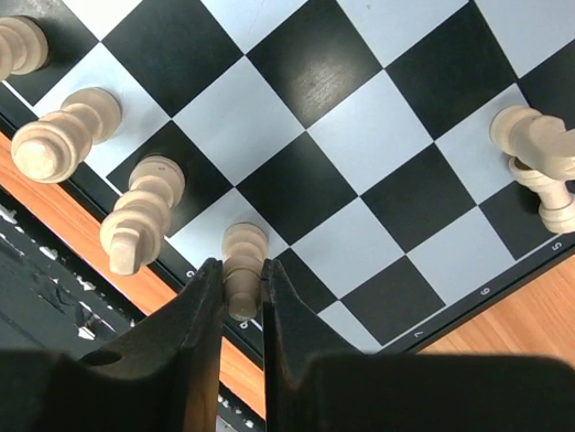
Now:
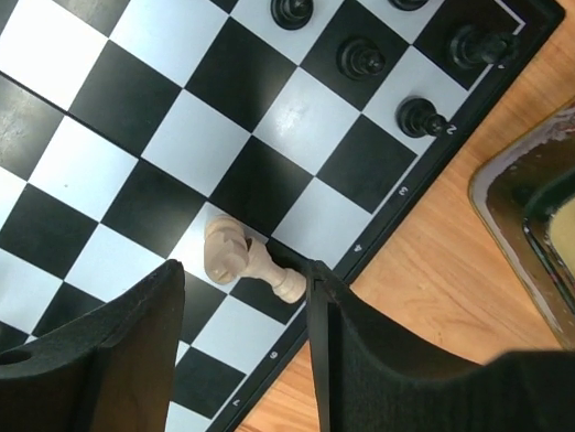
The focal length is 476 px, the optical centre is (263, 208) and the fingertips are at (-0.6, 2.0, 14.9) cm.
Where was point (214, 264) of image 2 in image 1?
[567, 150]
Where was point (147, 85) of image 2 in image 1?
out of view
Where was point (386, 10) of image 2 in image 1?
out of view
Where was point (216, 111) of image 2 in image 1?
out of view
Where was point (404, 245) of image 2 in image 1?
out of view
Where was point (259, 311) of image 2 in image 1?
[496, 233]
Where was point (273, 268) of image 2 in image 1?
[563, 187]
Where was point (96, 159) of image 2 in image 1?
out of view
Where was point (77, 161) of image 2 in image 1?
out of view
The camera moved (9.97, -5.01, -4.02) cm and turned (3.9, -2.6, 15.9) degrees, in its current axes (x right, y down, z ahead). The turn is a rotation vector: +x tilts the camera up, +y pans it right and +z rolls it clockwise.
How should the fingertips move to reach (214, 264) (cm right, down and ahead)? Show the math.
Same point in image 1: (567, 150)
Lens distortion: small
With the camera's turn undone = (567, 150) rotated by (-3.9, 2.6, -15.9) degrees = (570, 96)
Disparity in x = 570 - 214 = 356 px
Pixels from centre = 570 - 263 = 307 px
Depth = (focal length * move right - pixels from centre * move ahead) / disparity = (476 * 9.97 - 307 * (-4.02)) / 356 = (4745.72 - (-1234.14)) / 356 = 5979.86 / 356 = 16.8 cm
Right of the camera = (x - centre x) * depth / focal length = (214 - 263) * 16.8 / 476 = -1.7 cm
Down from the camera = (y - centre y) * depth / focal length = (264 - 208) * 16.8 / 476 = 2.0 cm
From the fingertips = (right, down, depth) - fingertips = (-1.7, 2.0, 16.8) - (-0.6, 2.0, 14.9) = (-1.1, 0.0, 1.9) cm
Would closing now pinch that exact spot? maybe
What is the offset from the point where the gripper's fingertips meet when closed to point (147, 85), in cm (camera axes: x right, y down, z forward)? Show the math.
Same point in image 1: out of view, so can't triangulate
Estimated depth ~ 17.7 cm
Right of the camera = (x - centre x) * depth / focal length = (147 - 263) * 17.7 / 476 = -4.3 cm
Down from the camera = (y - centre y) * depth / focal length = (85 - 208) * 17.7 / 476 = -4.6 cm
From the fingertips = (right, down, depth) - fingertips = (-4.3, -4.6, 17.7) - (-0.6, 2.0, 14.9) = (-3.7, -6.6, 2.8) cm
Would closing now pinch that exact spot? no
